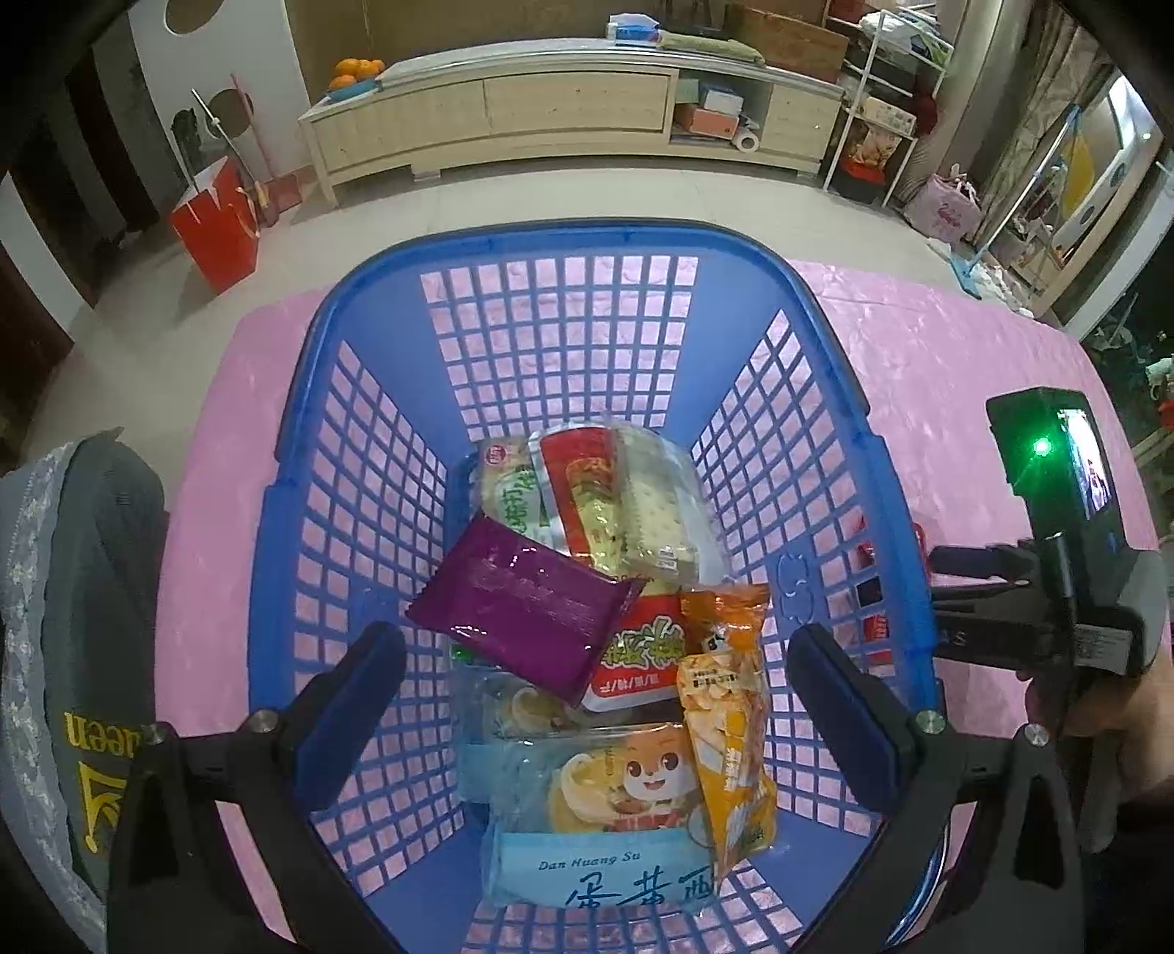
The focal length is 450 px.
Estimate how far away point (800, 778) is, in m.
0.139
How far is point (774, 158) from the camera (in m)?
1.131
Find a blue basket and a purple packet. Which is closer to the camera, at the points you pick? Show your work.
Blue basket: pixel (690, 332), depth ≈ 18.8 cm
Purple packet: pixel (523, 604), depth ≈ 16.0 cm
Compare the depths: 16.0 < 18.8
Closer: purple packet
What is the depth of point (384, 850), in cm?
10.2
